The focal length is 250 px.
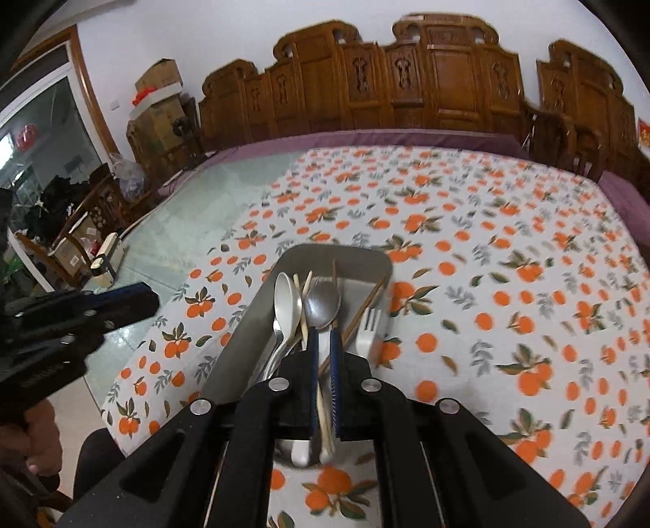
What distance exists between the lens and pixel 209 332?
290 mm

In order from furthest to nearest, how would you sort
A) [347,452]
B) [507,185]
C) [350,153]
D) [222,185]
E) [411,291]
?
[222,185] > [350,153] > [507,185] > [411,291] > [347,452]

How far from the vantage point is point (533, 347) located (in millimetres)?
177

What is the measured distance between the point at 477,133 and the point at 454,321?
1095 mm

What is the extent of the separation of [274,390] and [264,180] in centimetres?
59.9

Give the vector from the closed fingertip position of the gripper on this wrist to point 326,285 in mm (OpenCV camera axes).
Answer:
(2, -25, 120)

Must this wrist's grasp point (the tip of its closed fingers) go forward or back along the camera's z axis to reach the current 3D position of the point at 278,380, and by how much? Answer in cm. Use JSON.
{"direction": "back", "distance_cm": 4.8}

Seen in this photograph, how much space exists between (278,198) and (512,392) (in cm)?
50.2

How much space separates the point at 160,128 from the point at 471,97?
1.986m

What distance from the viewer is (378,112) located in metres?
1.038

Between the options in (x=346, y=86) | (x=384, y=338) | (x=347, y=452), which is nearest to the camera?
(x=347, y=452)

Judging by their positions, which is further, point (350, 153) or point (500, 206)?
point (350, 153)

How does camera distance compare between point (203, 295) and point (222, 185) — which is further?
point (222, 185)

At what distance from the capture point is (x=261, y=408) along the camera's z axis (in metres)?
0.067

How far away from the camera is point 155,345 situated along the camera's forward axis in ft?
0.958

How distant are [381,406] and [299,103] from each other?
1518 millimetres

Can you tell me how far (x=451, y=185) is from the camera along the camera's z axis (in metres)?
0.397

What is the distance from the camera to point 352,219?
38.2 centimetres

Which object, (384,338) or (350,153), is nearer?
(384,338)

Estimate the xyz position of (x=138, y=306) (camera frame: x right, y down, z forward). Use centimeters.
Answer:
(-11.4, 2.0, 12.3)

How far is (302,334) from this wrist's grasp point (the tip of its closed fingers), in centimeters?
10.8

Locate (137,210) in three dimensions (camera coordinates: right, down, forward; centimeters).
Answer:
(-132.5, -45.3, 137.5)

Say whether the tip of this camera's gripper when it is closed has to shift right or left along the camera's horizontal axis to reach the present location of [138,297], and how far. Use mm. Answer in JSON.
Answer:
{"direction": "left", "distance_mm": 116}

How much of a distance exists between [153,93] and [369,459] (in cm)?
219.0

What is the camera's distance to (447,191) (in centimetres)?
38.3

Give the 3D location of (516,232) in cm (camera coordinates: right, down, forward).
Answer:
(28.2, -6.0, 28.2)

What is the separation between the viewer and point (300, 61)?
102.1 centimetres
